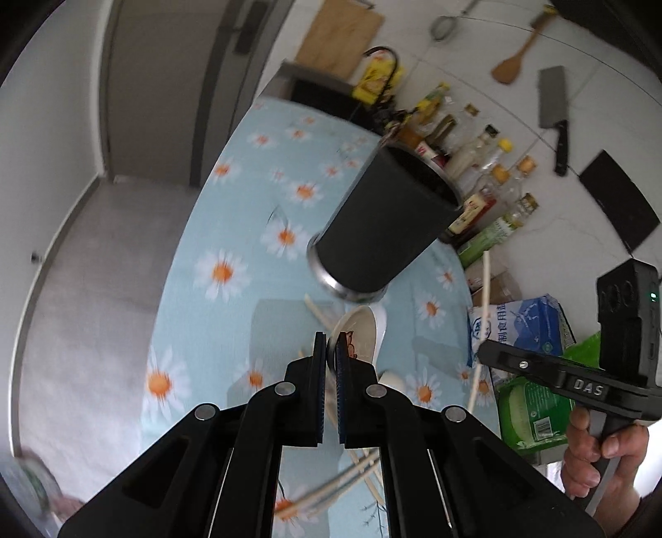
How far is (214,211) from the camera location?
0.294 metres

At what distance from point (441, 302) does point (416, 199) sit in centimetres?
24.4

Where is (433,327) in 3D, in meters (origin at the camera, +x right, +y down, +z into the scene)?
(0.148, 0.074, 0.350)

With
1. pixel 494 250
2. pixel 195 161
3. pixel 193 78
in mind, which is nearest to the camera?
pixel 494 250

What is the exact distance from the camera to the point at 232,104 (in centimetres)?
95.5

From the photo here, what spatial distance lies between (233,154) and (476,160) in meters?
0.501

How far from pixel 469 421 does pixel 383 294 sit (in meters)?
0.279

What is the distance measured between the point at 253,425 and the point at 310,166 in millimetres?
449

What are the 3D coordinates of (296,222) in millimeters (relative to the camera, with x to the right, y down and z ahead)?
(-50, -74, 342)

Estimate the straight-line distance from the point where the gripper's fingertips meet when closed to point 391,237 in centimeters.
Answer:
13.6

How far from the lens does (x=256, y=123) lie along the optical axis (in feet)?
1.490

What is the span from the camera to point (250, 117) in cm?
45.8

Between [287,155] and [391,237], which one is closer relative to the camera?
[391,237]

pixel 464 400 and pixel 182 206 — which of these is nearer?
pixel 464 400

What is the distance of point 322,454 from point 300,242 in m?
0.249

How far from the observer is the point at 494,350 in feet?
0.524

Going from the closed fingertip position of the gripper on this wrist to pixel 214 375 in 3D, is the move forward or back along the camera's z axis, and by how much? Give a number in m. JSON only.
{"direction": "forward", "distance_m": 0.070}

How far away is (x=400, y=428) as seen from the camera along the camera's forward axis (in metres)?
0.062

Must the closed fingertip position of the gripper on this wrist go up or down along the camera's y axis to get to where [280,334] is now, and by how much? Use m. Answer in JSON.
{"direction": "down", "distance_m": 0.023}

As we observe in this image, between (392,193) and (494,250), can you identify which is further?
(494,250)

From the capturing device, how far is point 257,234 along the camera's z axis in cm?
30.4

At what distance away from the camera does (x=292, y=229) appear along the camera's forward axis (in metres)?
0.333

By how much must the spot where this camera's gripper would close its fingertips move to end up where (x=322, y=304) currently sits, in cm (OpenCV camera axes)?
(-1.2, -0.4, 16.1)

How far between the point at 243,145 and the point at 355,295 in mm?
327

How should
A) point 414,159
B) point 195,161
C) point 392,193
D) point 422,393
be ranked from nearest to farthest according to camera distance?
point 392,193, point 414,159, point 422,393, point 195,161

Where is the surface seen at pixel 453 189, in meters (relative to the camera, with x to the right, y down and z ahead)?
(0.130, -0.094, 0.244)

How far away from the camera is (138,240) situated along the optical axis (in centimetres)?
107.7
